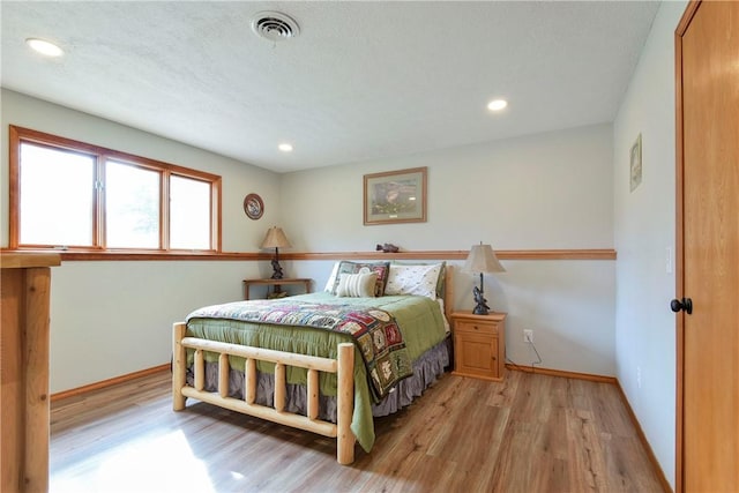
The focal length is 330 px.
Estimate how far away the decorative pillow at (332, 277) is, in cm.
380.7
